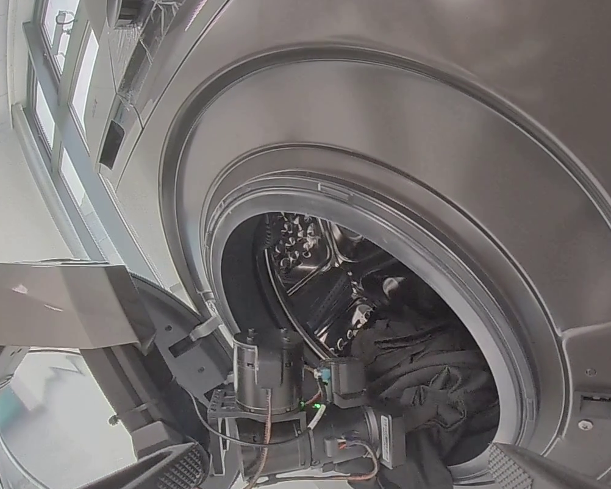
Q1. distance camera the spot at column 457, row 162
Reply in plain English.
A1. Estimated at 4.6 inches.

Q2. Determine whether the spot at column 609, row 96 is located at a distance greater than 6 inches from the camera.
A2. No.

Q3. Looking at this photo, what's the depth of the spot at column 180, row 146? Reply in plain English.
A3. Its depth is about 9.8 inches.

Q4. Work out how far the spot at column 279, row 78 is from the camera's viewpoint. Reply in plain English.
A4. Roughly 6.0 inches from the viewpoint.

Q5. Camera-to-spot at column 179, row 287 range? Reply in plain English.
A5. Approximately 16.0 inches.

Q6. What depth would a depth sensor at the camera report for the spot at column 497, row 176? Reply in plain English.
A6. Around 4.2 inches.

